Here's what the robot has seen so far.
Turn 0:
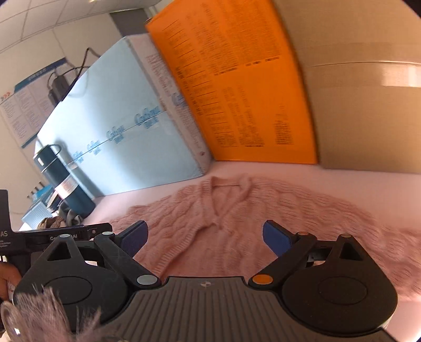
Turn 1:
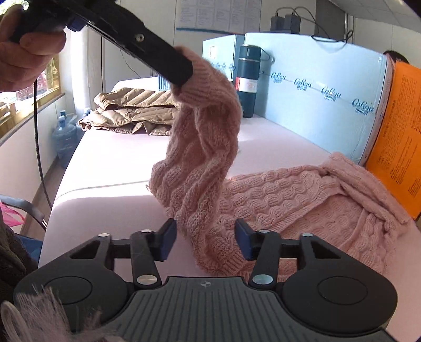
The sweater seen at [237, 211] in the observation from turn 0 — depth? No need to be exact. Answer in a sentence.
I'd estimate 9 in.
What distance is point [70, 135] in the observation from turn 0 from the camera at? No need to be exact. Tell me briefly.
Depth: 16 in.
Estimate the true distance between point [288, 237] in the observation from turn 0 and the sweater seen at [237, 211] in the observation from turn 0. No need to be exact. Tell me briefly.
About 6 in apart.
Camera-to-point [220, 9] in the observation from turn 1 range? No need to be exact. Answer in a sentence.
That's 76 in.
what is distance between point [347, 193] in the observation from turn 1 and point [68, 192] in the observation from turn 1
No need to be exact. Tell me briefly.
About 17 in, straight-line.
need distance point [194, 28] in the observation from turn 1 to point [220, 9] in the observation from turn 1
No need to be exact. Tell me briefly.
About 19 in.
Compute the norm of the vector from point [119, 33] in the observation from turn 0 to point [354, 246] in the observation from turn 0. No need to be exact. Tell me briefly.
Around 159 in.
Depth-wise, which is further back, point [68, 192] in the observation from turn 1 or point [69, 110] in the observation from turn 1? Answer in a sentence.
Point [69, 110] in the observation from turn 1 is more distant.
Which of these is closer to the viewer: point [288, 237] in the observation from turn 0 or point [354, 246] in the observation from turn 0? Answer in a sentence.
It's point [354, 246] in the observation from turn 0.
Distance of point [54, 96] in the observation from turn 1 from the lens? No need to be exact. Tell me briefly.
64 in.
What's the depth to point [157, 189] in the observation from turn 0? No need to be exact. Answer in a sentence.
Point [157, 189] in the observation from turn 0 sits about 15 in away.
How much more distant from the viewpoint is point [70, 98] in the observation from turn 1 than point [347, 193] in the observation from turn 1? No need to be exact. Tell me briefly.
Just about 60 in.
